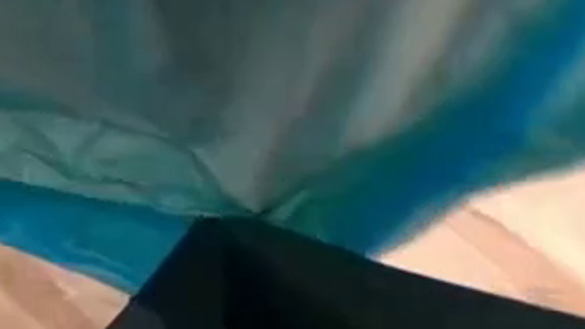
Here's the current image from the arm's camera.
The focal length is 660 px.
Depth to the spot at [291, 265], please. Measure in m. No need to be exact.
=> Approximately 0.08 m
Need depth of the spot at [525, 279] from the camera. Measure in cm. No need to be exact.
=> Approximately 26 cm
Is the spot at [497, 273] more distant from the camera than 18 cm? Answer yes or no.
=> Yes
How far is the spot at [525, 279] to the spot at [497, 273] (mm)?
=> Approximately 10 mm
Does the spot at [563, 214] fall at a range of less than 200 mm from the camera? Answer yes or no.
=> No
